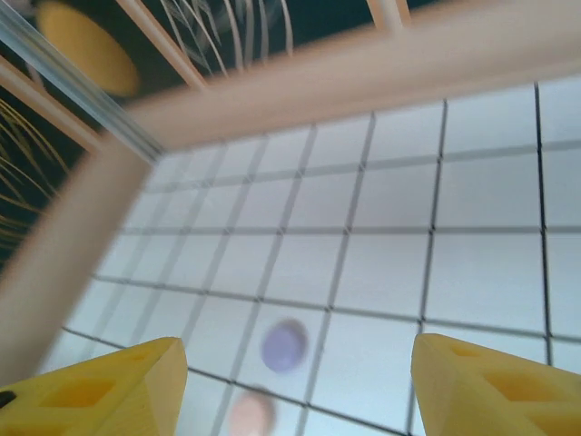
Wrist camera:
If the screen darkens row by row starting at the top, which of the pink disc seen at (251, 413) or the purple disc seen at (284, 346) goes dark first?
the purple disc
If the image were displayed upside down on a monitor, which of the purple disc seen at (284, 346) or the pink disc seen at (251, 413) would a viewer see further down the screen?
the purple disc
